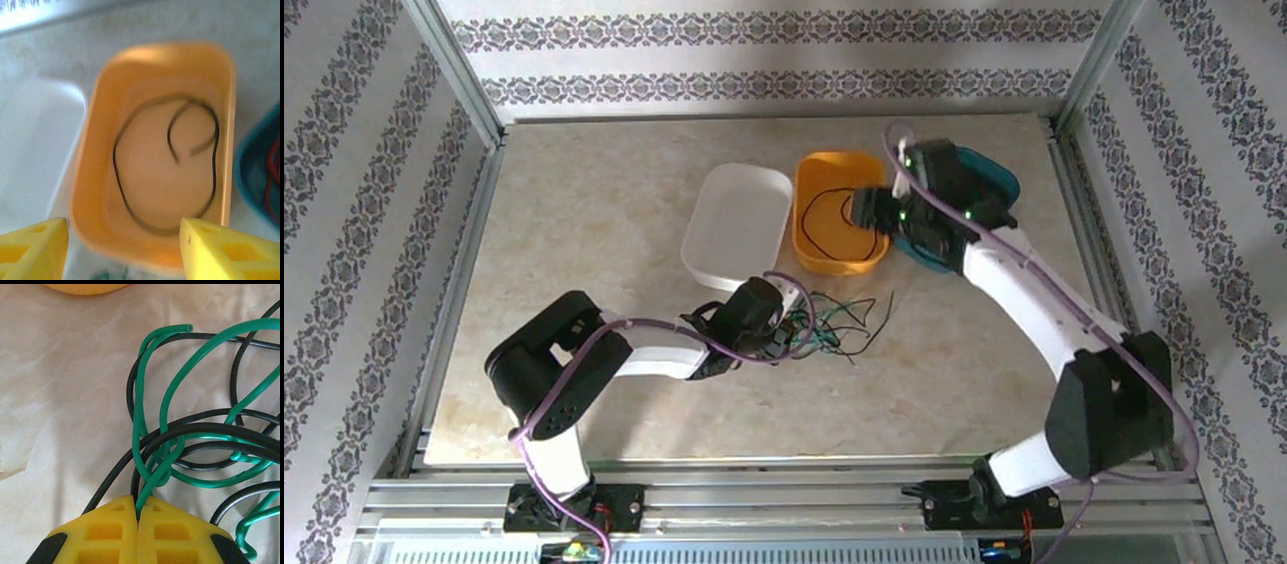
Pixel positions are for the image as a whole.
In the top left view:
Find the distance between the orange tray at 227,70 and the camera. [inches] Number only.

10.0

depth of the teal tray at 251,175
[inches] Number only.

10.4

Depth of the spot at pixel 253,28 from the viewer in inches? Number only.

12.8

